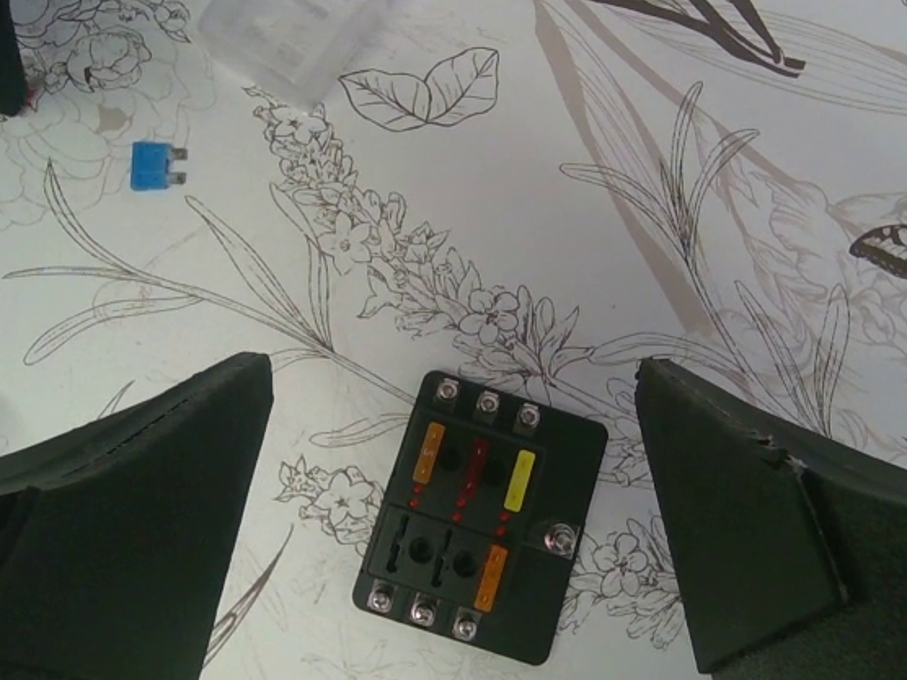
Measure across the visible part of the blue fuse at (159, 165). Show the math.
Physical size ≈ 1.8 cm
Edges: (159, 142), (159, 188)
Apparent size = 188 - 142 = 46 px
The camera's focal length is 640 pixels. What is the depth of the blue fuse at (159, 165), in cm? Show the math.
Distance from the camera = focal length * physical size / apparent size = 640 * 1.8 / 46 = 25.0 cm
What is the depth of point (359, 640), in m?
0.219
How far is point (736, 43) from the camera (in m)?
0.270
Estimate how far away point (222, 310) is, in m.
0.239
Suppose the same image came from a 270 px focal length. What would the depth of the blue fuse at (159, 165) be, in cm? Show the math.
Distance from the camera = focal length * physical size / apparent size = 270 * 1.8 / 46 = 10.6 cm
